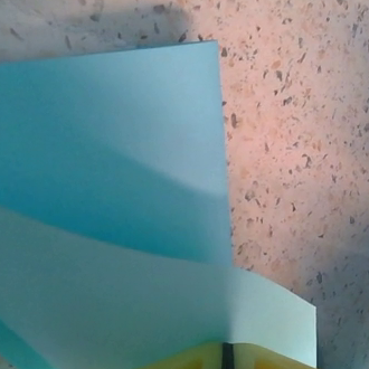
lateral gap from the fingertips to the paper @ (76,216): Left 1.2 inches.
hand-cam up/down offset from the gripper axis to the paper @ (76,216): Up 1.2 inches.
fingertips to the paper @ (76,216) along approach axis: 0.3 inches.
